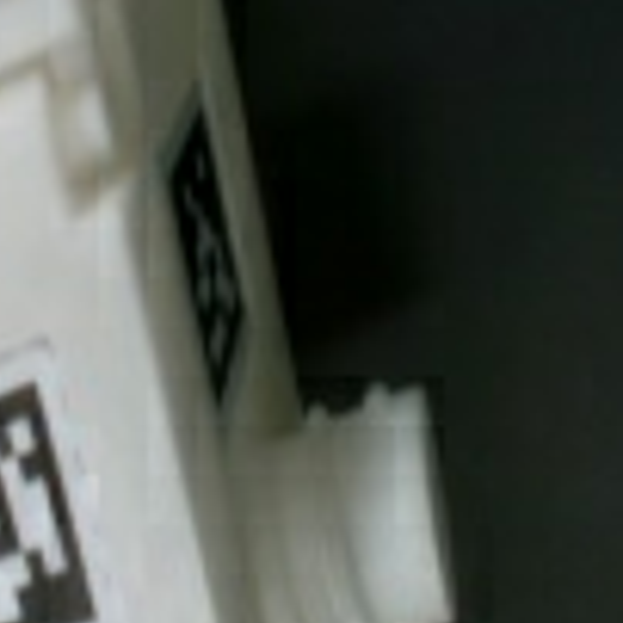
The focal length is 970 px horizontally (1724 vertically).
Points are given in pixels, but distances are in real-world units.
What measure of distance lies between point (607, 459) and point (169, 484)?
0.088 meters

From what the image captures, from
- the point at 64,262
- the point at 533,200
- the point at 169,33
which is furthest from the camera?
the point at 533,200

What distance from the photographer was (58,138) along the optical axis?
0.365ft

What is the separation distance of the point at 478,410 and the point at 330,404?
2.7 centimetres

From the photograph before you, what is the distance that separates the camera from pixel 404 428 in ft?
0.460

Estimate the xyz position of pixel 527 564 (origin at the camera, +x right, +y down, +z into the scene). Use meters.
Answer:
(0.040, 0.026, 0.179)

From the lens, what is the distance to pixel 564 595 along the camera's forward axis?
0.590ft

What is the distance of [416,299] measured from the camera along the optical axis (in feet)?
0.559

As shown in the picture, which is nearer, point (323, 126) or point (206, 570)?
point (206, 570)

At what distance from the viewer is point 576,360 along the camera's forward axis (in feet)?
0.556

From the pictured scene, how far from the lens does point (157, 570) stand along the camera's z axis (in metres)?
0.123

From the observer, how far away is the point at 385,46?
0.161m

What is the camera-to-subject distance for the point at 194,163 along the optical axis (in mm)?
140

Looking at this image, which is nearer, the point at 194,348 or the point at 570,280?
the point at 194,348

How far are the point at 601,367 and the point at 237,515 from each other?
7.0cm

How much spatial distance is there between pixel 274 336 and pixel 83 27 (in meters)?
0.064

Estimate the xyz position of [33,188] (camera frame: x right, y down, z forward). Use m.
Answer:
(-0.032, -0.008, 0.112)
